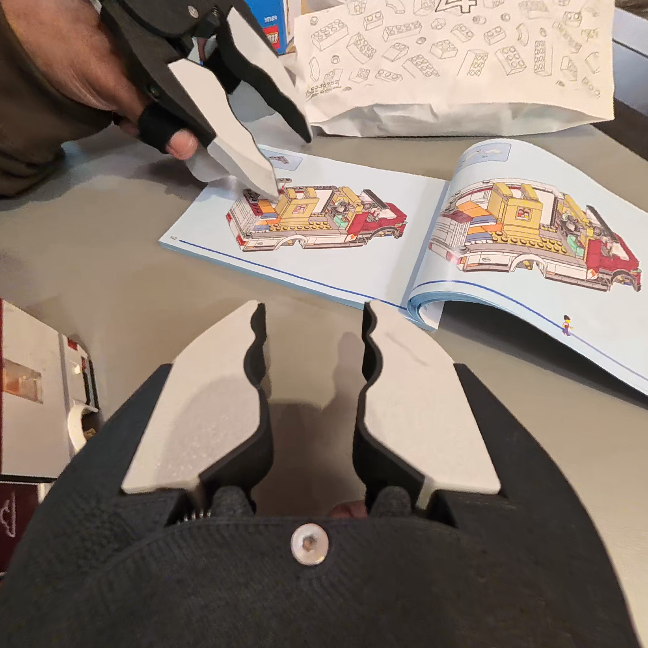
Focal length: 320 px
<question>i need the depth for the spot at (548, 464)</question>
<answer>6.7 cm.</answer>
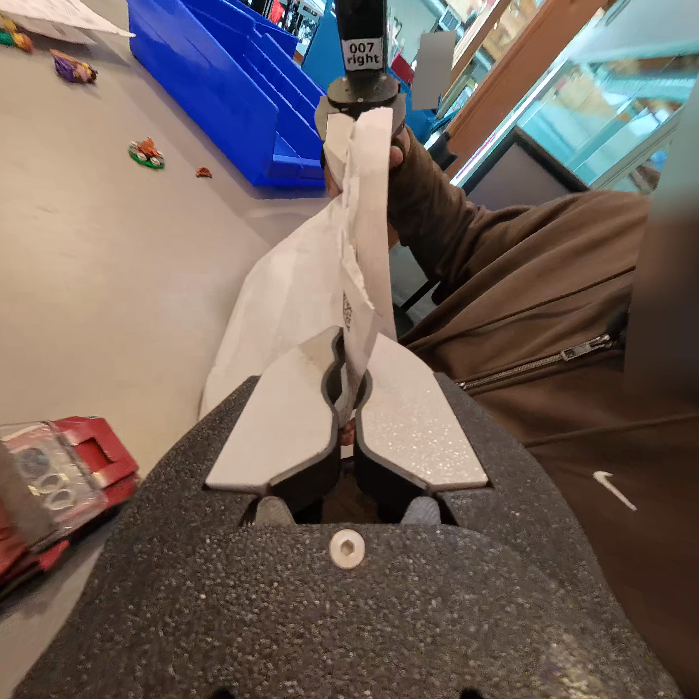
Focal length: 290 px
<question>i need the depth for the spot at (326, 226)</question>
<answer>17.9 cm.</answer>
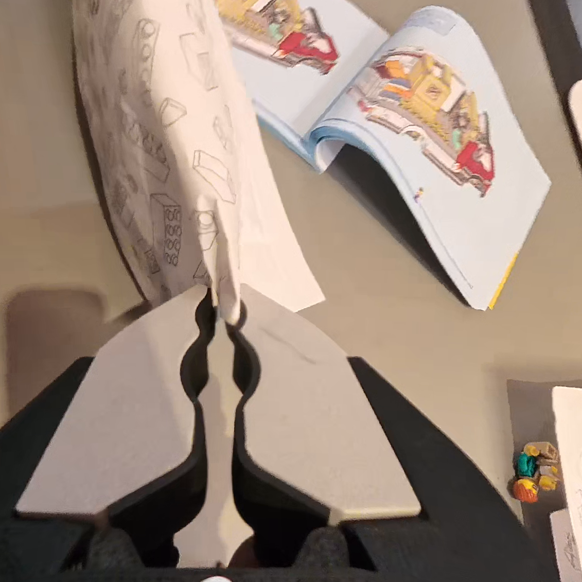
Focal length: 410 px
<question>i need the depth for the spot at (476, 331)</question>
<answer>29.5 cm.</answer>
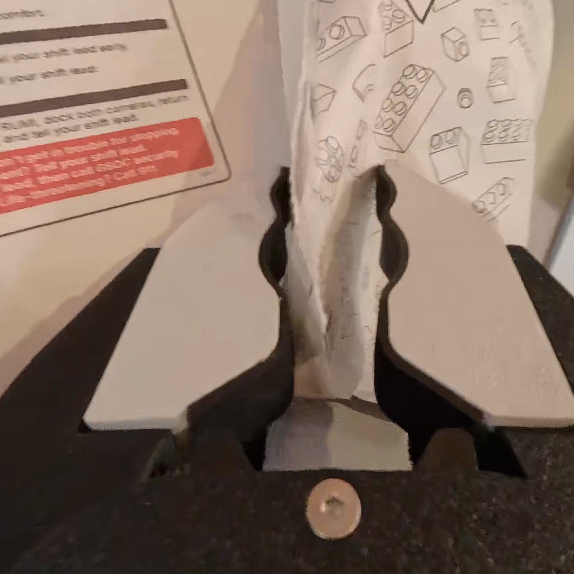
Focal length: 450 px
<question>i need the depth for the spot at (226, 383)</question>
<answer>7.2 cm.</answer>
